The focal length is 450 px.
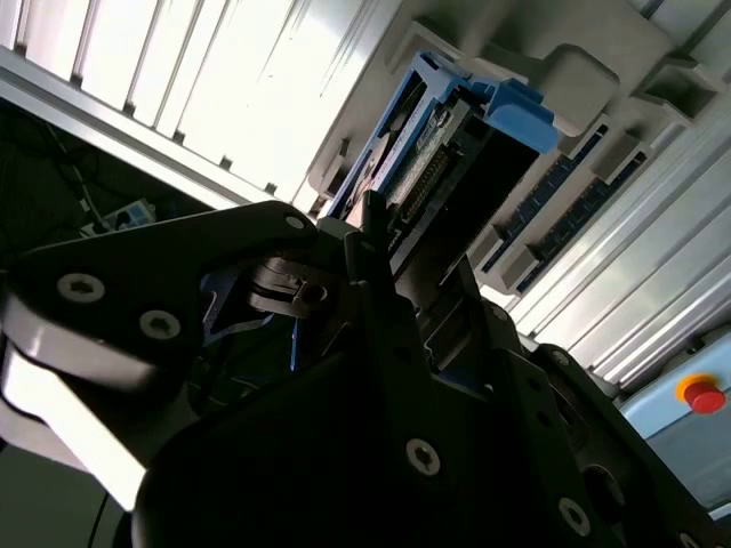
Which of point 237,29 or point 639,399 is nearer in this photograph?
point 237,29

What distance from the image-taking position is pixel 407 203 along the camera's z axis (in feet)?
0.441

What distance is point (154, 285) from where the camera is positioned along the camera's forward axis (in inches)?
3.03

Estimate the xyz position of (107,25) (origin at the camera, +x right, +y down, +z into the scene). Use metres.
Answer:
(-0.177, -0.171, 0.310)

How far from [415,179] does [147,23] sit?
10.96 inches

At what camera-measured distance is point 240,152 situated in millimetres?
353

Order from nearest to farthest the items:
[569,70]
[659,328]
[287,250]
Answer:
[287,250] < [569,70] < [659,328]

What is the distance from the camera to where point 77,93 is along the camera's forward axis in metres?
0.329

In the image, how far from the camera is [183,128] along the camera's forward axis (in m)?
0.344

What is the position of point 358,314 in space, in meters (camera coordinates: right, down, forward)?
(-0.001, 0.009, 0.093)

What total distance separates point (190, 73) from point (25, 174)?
3.922 feet

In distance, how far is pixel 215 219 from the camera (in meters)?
0.100

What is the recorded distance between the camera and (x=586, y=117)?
19.2 cm

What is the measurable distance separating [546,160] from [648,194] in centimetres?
9.7

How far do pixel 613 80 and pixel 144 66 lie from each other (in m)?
0.303

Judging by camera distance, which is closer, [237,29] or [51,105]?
[237,29]

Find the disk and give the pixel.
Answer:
(457,126)

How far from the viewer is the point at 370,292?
0.322 ft
